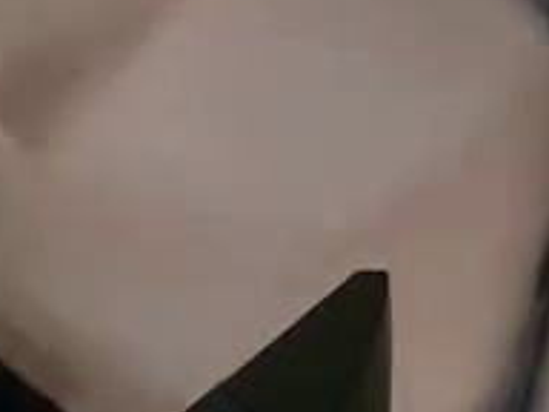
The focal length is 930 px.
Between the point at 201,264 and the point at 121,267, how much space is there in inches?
0.59

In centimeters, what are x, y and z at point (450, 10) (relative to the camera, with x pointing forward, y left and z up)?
(13.8, -2.7, 3.0)

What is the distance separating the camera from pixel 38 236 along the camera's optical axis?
175 mm

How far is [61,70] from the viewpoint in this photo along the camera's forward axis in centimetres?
15.8

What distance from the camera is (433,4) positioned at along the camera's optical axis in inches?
5.43

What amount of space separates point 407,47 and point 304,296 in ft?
0.166

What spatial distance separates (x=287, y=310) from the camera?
0.560 ft

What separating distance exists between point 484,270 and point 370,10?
49 mm

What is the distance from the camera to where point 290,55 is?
0.148 m

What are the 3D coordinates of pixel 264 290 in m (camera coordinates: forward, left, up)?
(0.170, 0.001, -0.015)

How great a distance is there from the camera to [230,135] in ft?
0.515

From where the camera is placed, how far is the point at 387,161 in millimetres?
152

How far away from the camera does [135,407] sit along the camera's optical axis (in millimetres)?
189

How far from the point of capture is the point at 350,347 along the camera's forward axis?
3.32 inches

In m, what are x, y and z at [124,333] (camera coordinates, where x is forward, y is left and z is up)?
(0.181, 0.027, -0.024)

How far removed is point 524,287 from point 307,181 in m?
0.042

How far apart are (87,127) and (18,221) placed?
0.97 inches
